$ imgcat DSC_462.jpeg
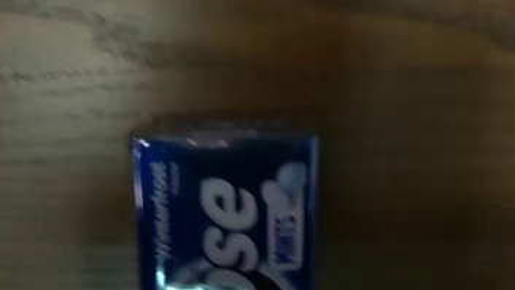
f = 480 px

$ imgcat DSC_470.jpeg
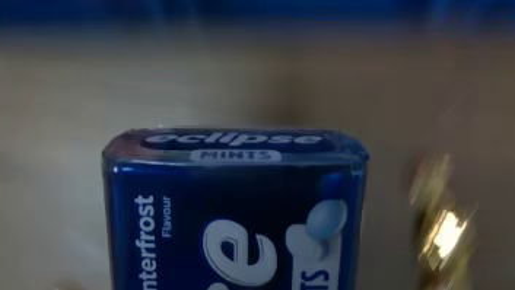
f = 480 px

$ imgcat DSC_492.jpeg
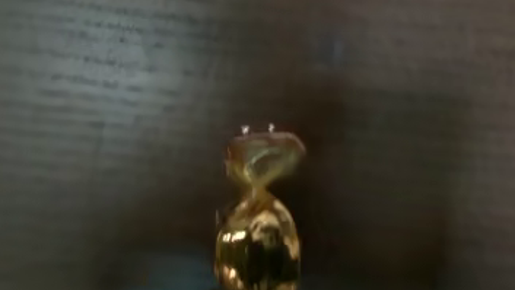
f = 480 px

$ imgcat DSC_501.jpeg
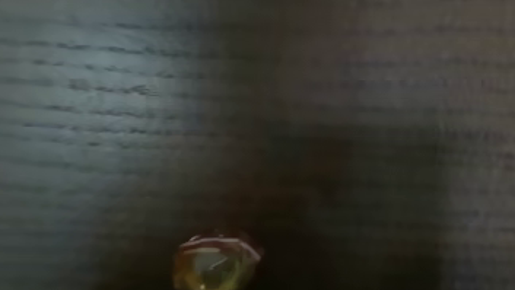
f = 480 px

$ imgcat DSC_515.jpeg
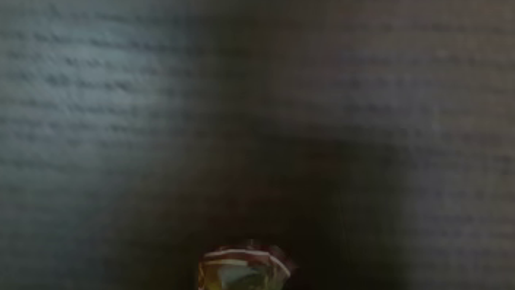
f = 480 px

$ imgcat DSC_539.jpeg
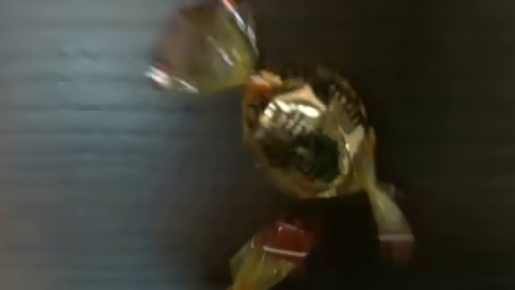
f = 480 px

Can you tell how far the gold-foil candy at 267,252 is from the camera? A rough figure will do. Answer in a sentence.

In this image, the depth of the gold-foil candy at 267,252 is roughly 96 millimeters.

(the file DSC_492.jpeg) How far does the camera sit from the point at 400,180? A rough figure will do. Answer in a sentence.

The point at 400,180 appears at a camera distance of 117 millimeters.

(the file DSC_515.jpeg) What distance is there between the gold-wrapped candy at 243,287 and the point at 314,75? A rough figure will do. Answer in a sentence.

The distance of the gold-wrapped candy at 243,287 from the point at 314,75 is about 43 millimeters.

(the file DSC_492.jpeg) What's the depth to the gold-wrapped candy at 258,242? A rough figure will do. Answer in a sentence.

The distance from the camera to the gold-wrapped candy at 258,242 is 104 millimeters.

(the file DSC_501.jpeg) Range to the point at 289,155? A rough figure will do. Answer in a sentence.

The point at 289,155 is at a depth of 100 millimeters.

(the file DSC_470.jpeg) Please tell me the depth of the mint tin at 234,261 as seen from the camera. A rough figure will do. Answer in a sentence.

Seen from the camera, the mint tin at 234,261 lies at a depth of 65 millimeters.

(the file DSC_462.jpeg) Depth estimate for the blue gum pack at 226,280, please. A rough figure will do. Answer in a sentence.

The blue gum pack at 226,280 is at a depth of 94 millimeters.

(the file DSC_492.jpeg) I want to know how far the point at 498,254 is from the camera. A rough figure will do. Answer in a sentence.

The scene depth at the point at 498,254 is 119 millimeters.

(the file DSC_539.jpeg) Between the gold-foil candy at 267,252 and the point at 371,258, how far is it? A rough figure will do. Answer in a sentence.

As the crow flies, the point at 371,258 to the gold-foil candy at 267,252 is 25 millimeters.

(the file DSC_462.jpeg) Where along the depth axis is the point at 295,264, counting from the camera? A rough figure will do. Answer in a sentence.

The depth of the point at 295,264 is 94 millimeters.

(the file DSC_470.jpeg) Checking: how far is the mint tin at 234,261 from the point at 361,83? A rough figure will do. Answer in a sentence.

The straight-line distance between the mint tin at 234,261 and the point at 361,83 is 152 millimeters.

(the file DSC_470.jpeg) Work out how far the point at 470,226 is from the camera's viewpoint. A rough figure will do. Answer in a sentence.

In camera coordinates, the point at 470,226 has a depth of 205 millimeters.

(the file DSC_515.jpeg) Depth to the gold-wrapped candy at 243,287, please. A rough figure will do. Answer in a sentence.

The z-distance from the camera to the gold-wrapped candy at 243,287 is 89 millimeters.

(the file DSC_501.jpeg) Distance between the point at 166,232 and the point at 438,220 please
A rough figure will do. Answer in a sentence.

From the point at 166,232 to the point at 438,220 it is 58 millimeters.

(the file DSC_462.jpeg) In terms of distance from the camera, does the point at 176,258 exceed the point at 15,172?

No

